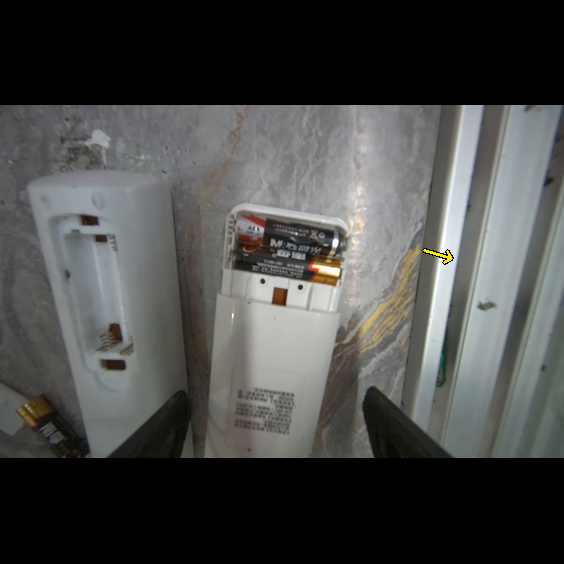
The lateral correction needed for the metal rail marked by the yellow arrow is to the right.
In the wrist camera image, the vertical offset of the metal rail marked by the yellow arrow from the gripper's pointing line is 58 millimeters up.
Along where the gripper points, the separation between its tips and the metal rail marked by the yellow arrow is 25 millimeters.
